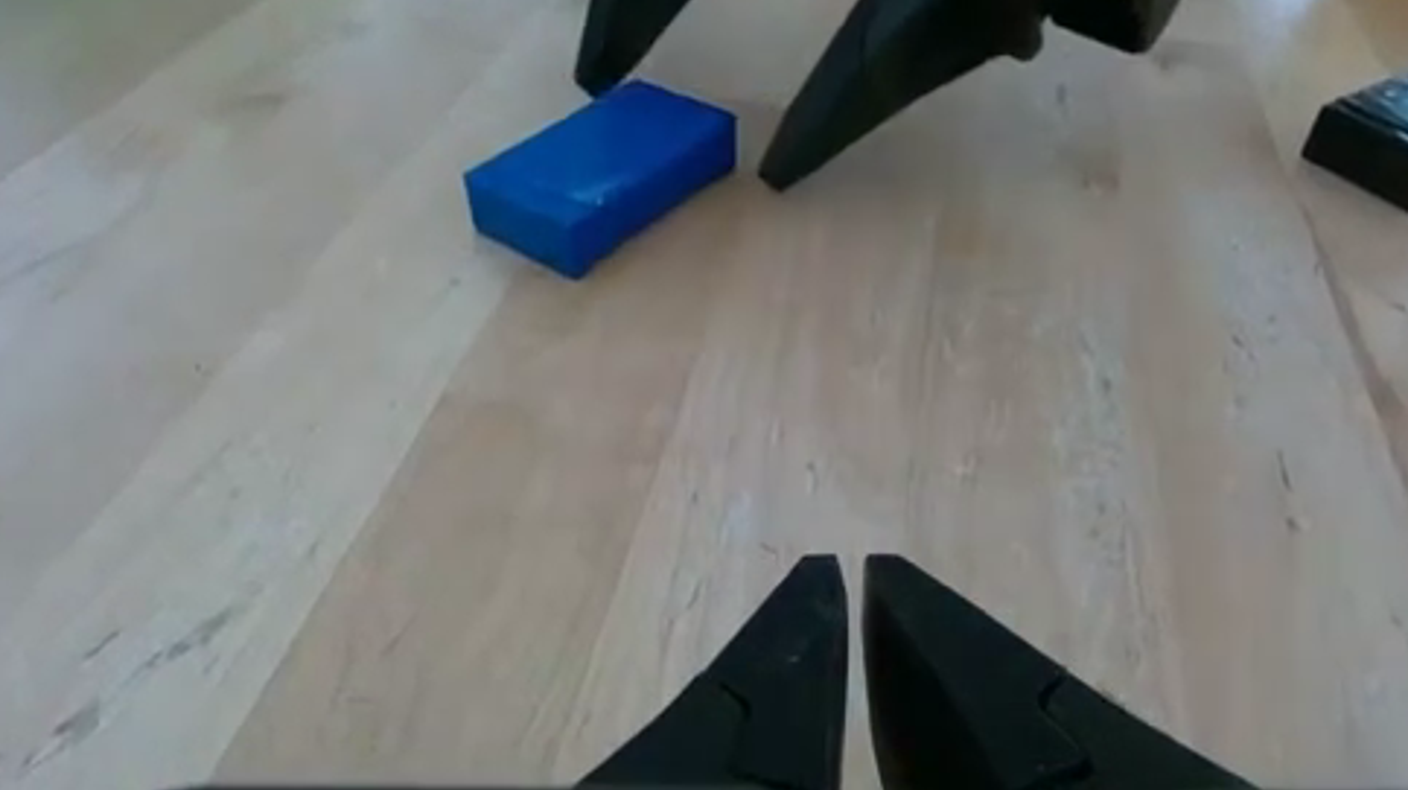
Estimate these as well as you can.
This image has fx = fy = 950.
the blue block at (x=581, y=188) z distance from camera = 213 mm
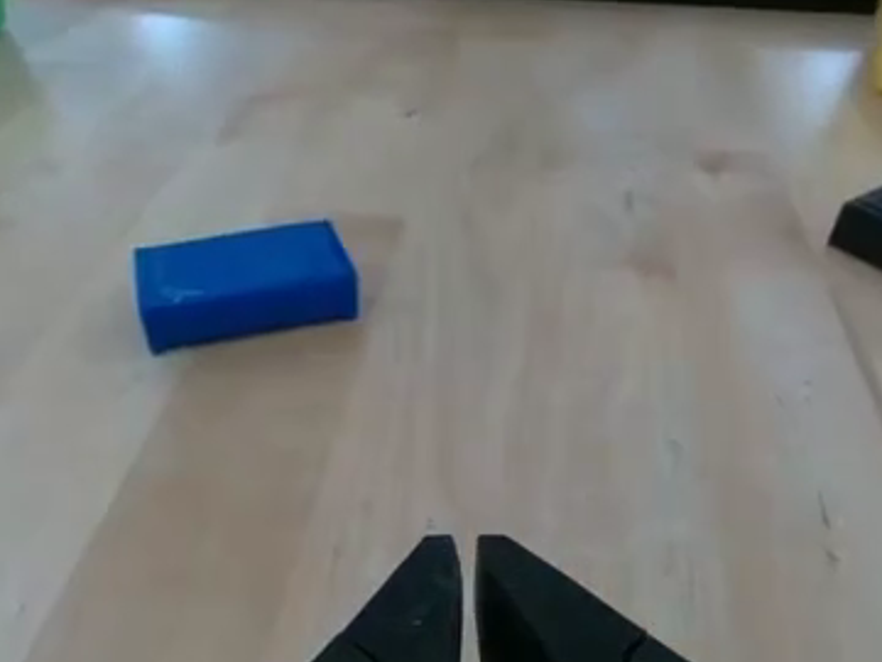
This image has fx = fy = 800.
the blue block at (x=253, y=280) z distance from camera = 225 mm
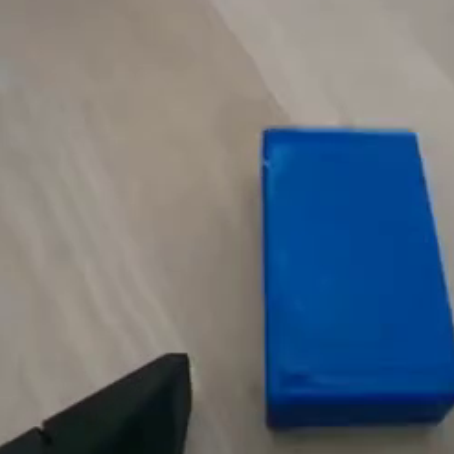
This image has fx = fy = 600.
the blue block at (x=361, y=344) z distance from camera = 106 mm
